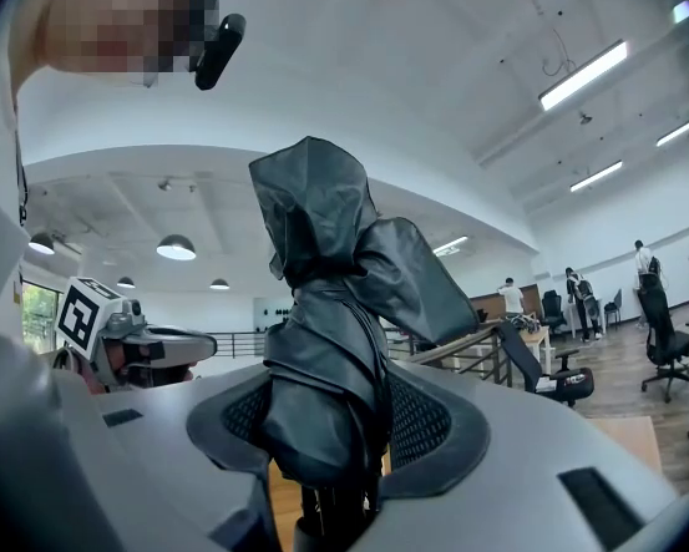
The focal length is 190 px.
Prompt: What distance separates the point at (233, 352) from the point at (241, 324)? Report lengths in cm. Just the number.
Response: 94

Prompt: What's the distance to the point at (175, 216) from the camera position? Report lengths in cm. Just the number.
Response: 319

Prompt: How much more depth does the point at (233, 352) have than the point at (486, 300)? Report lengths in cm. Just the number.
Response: 79

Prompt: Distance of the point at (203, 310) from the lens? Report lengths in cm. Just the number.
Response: 533

